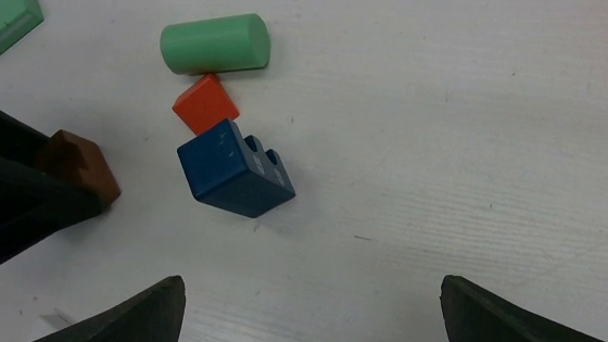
The brown block located at (73, 159) is where the red block located at (205, 104) has to end up. Which way does it move, left or right? left
Would translating the blue block located at (237, 177) in the image's +x direction increase its horizontal distance from the gripper? no
